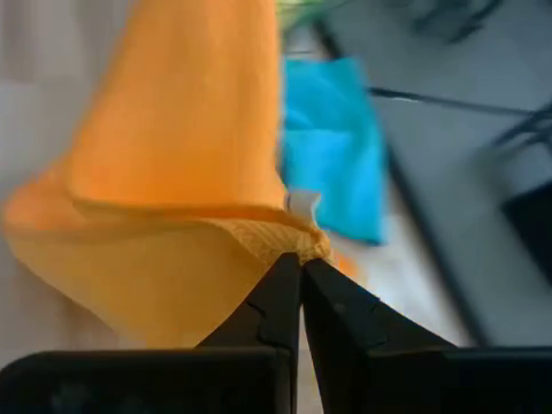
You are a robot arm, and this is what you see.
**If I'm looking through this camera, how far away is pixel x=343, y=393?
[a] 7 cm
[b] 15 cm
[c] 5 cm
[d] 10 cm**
[a] 7 cm

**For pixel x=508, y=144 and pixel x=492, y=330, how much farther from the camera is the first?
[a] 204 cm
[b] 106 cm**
[b] 106 cm

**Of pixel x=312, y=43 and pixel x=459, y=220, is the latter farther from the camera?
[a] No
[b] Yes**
[b] Yes

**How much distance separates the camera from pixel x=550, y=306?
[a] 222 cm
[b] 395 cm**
[a] 222 cm

